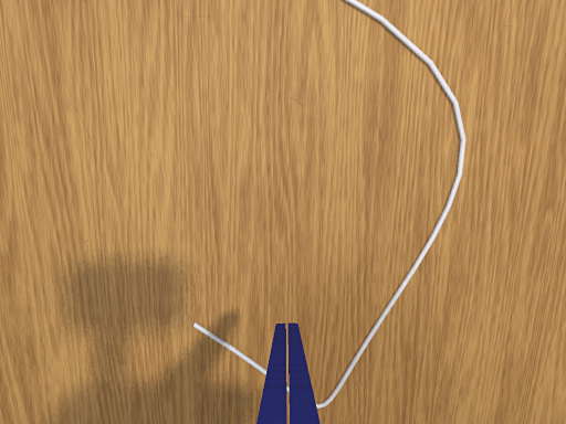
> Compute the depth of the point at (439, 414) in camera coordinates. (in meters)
0.305 m
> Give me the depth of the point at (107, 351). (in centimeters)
28.1 cm
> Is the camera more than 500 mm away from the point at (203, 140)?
no
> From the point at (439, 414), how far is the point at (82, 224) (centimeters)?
28.0 cm
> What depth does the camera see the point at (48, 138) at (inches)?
9.7 in
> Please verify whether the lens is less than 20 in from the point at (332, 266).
yes
